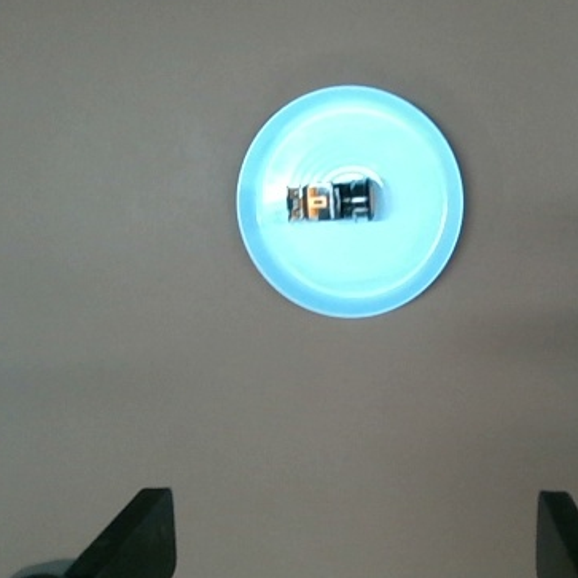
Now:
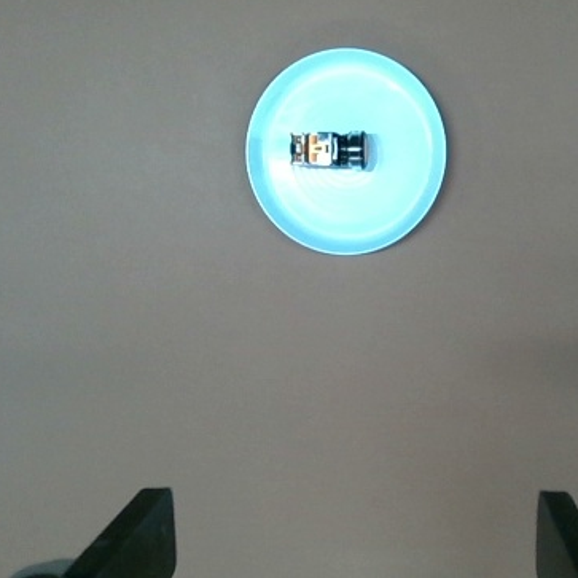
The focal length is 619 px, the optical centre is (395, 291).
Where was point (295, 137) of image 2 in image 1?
[291, 191]
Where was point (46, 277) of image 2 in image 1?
[27, 355]
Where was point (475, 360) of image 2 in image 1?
[507, 423]
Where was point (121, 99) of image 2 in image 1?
[95, 155]
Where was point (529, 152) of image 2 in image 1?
[556, 189]
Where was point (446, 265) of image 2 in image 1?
[469, 320]
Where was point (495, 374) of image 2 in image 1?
[531, 438]
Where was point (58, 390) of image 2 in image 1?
[47, 476]
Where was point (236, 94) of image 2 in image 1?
[222, 143]
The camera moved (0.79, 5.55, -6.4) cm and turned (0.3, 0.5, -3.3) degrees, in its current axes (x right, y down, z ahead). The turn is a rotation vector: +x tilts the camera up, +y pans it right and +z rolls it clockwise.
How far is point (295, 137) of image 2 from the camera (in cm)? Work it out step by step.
Match in image 1: (291, 191)
Lens distortion: small
Without the rotation = (291, 191) rotated by (-0.3, -0.5, 3.3) degrees = (291, 188)
Parallax in y = 188 - 137 = 51 px
Pixels from centre = 188 - 291 = -103 px
Depth = (focal length * move down - pixels from centre * move ahead) / parallax = (619 * 5.55 - (-103) * (-6.4)) / 51 = (3435.45 - 659.2) / 51 = 2776.25 / 51 = 54.4 cm
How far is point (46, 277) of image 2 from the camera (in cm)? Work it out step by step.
Match in image 1: (27, 355)
Lens distortion: small
Without the rotation = (27, 355) rotated by (-0.3, -0.5, 3.3) degrees = (16, 337)
Parallax in y = 337 - 277 = 60 px
Pixels from centre = 337 - 291 = 46 px
Depth = (focal length * move down - pixels from centre * move ahead) / parallax = (619 * 5.55 - 46 * (-6.4)) / 60 = (3435.45 - (-294.4)) / 60 = 3729.85 / 60 = 62.2 cm
